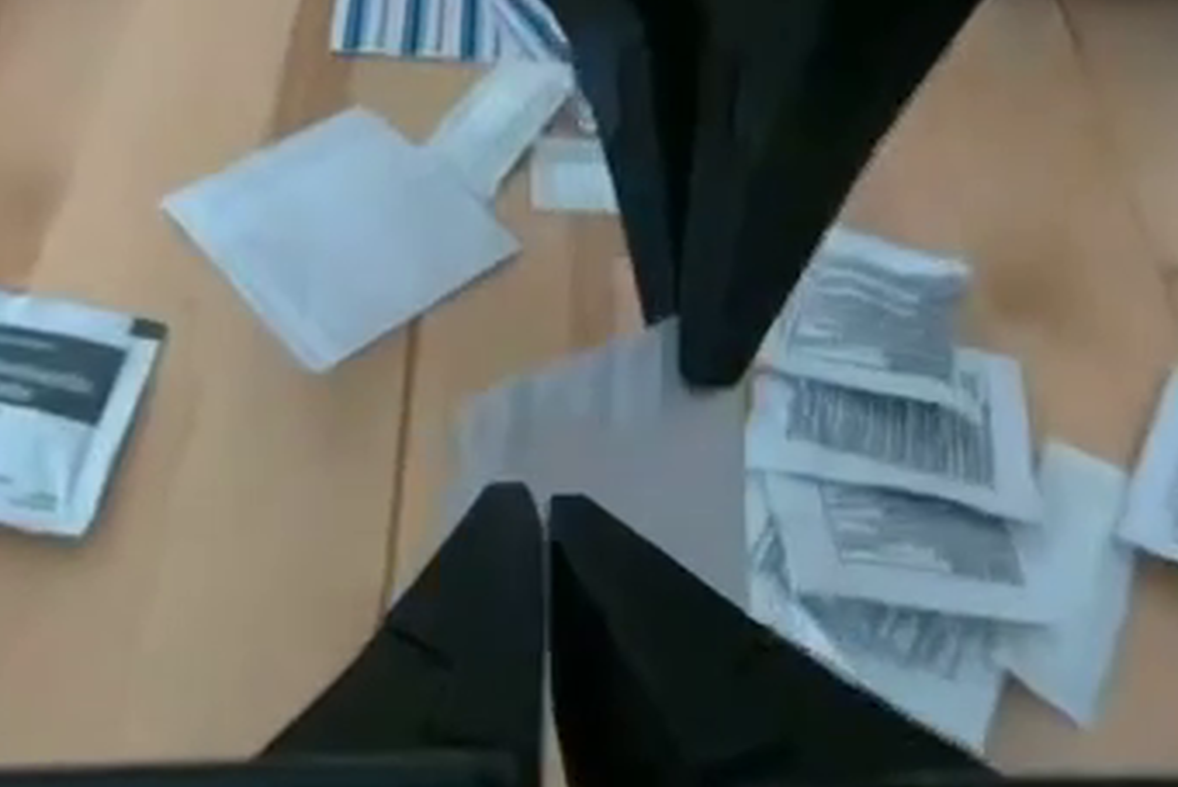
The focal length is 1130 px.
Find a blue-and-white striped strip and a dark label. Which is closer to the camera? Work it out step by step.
Blue-and-white striped strip: pixel (414, 8), depth ≈ 31.5 cm
Dark label: pixel (5, 365), depth ≈ 22.9 cm
Depths: 22.9 < 31.5
Closer: dark label
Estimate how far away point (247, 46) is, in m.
0.302
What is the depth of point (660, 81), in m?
0.167
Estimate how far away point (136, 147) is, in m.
0.277
